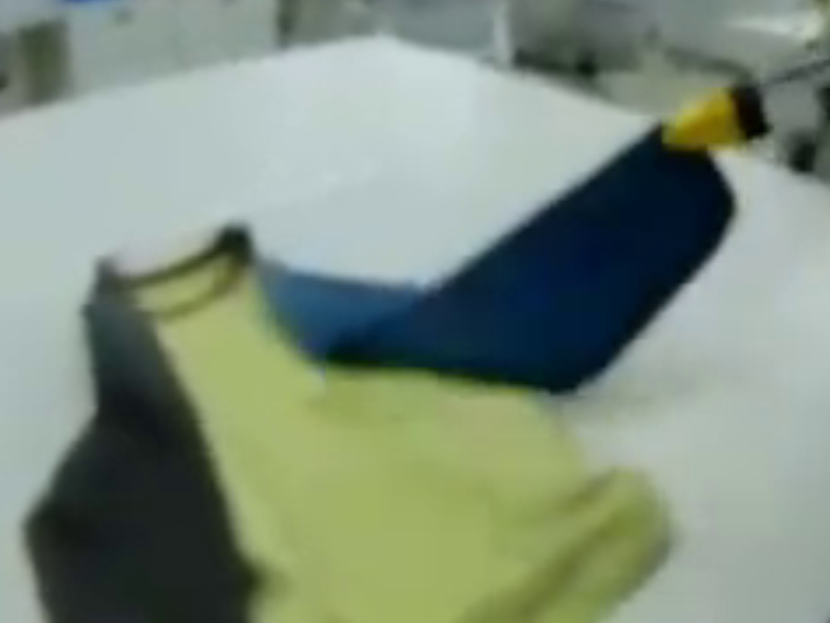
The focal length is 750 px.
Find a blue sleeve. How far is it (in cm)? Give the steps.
Position in the image: (548, 271)
Endpoints: (328, 359), (735, 216)
Apparent size = sqrt((735 - 328)^2 + (359 - 216)^2) = 431 px
True size ≈ 27.2 cm
Distance from the camera = focal length * true size / apparent size = 750 * 27.2 / 431 = 47.3 cm
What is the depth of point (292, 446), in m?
0.401
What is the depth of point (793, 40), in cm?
214.2
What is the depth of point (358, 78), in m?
1.072
